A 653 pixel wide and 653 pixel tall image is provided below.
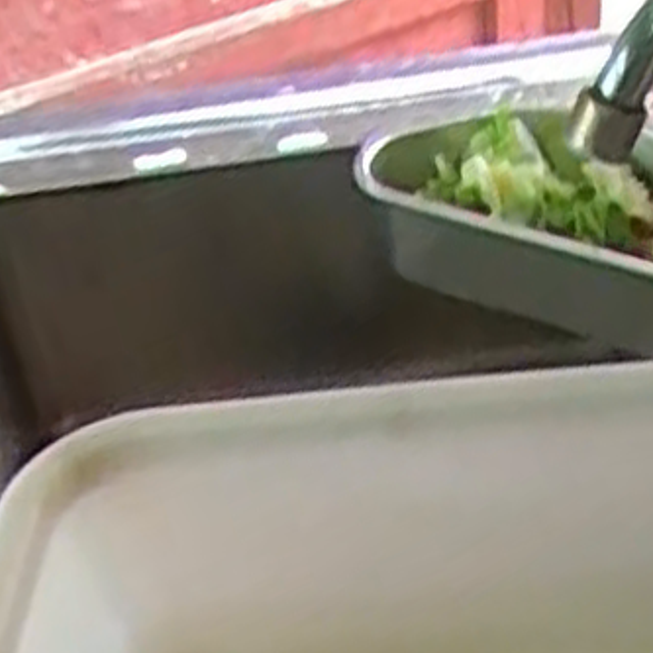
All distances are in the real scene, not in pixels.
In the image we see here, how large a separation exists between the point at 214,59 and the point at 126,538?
3.498 feet

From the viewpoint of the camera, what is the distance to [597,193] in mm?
697

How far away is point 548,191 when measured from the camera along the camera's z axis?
0.713 meters

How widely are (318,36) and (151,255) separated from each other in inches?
30.16

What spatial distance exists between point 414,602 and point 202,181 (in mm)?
373

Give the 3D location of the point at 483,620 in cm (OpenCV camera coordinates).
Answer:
(5.5, 10.3, 45.3)

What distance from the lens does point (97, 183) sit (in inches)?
30.32

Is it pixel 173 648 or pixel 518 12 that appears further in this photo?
pixel 518 12

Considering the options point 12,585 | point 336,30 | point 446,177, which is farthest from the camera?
point 336,30

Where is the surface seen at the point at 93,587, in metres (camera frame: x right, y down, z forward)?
(-0.078, 0.087, 0.437)

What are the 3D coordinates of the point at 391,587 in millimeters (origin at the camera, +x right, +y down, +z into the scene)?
(23, 92, 456)

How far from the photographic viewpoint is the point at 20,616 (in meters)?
0.402

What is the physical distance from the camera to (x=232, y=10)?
1460mm

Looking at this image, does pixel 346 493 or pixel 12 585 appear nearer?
pixel 12 585

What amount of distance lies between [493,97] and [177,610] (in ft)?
1.390

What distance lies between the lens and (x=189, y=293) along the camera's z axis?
82.0 cm

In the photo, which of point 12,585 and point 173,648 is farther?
point 173,648

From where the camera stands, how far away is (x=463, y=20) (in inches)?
61.15

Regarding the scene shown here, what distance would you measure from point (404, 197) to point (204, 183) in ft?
0.388

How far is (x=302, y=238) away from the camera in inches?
31.30

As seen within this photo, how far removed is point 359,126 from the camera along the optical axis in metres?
0.761

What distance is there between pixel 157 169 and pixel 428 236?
0.515 ft

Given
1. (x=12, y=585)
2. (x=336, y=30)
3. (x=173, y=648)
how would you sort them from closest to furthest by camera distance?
(x=12, y=585) → (x=173, y=648) → (x=336, y=30)
